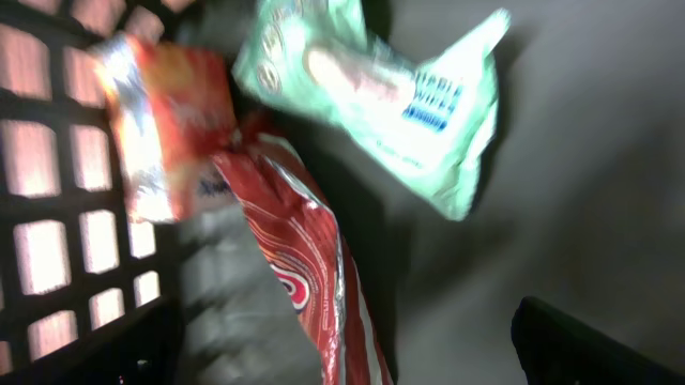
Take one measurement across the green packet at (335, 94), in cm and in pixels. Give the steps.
Physical span ~ 11.5 cm
Endpoints: (238, 81), (497, 117)
Span in pixels = sqrt((497 - 238)**2 + (117 - 81)**2) = 261 px
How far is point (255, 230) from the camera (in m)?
0.154
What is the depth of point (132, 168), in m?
0.148
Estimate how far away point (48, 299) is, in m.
0.128
